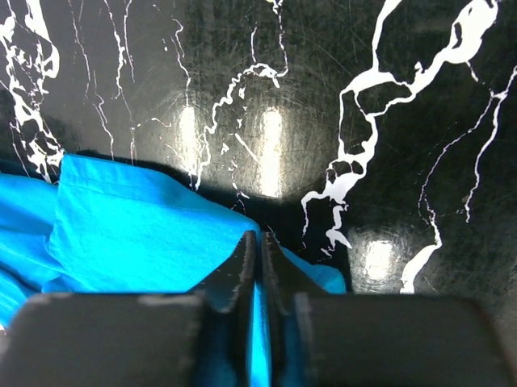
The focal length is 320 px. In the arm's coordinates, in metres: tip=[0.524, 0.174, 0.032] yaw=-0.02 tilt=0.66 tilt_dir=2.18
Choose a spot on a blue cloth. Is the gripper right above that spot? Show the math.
Blue cloth: at (119, 229)
Going straight down, the gripper lands at: (273, 222)
Offset right in the picture ≈ -0.096 m
Offset up in the picture ≈ -0.016 m
Picture right, in the arm's axes = (cos(yaw), sin(yaw)) = (cos(-0.02), sin(-0.02)) = (1.000, -0.020)
Picture up, in the arm's axes = (-sin(yaw), cos(yaw)) = (0.020, 1.000)
Move = offset right · picture right + offset up · picture up = -0.096 · (1.000, -0.020) + (-0.016) · (0.020, 1.000) = (-0.096, -0.014) m
Goal = tip + move = (0.524, 0.174) + (-0.096, -0.014) = (0.428, 0.160) m
Length of the move = √((-0.096)² + (-0.014)²) = 0.097 m
Lined up (within 0.02 m)? 0.097 ≥ 0.02, so no
